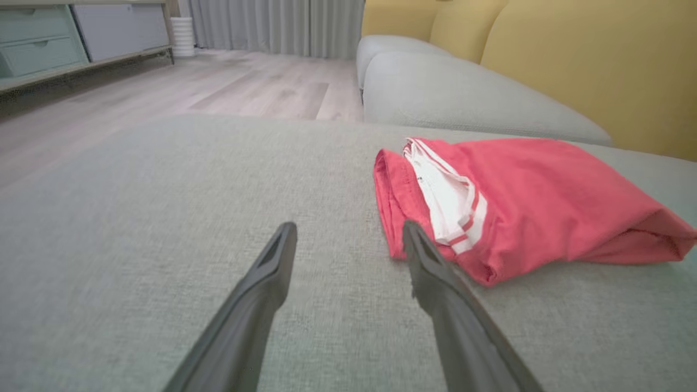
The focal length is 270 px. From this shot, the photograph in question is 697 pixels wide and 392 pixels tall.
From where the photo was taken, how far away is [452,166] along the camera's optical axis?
24.4cm

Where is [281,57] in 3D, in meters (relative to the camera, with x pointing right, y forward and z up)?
(-0.774, 3.057, 1.744)

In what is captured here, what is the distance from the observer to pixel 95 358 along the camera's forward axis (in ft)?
0.419

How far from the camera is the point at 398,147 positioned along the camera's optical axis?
1.056ft

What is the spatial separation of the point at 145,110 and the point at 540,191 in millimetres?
1792

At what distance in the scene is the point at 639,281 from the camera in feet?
0.585

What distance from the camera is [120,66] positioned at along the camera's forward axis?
7.230 ft

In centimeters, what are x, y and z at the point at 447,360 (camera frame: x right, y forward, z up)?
(2.6, 7.0, -4.0)

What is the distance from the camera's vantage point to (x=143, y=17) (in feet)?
6.371

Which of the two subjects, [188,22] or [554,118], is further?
[188,22]

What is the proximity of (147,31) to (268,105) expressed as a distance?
1.396 m

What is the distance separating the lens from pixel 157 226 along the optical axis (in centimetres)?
19.5

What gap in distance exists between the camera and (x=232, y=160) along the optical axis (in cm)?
27.5

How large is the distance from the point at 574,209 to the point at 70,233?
14.69 inches

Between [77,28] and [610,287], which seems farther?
[77,28]

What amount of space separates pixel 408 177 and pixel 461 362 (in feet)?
0.586

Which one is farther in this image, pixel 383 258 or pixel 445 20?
pixel 445 20

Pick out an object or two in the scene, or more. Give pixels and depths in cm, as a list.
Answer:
- garment (523, 202): 19.2 cm
